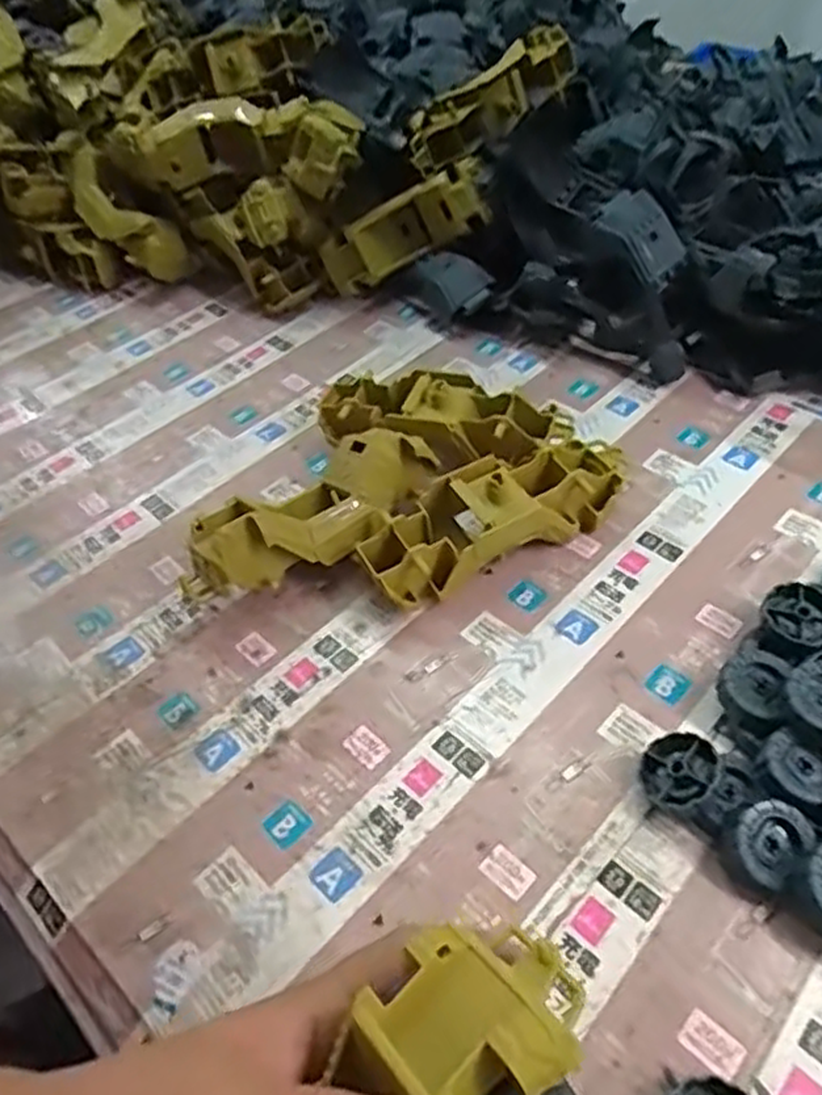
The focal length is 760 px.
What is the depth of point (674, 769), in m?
0.36
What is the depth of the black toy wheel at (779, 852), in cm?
34.1
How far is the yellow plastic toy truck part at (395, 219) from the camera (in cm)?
66.7
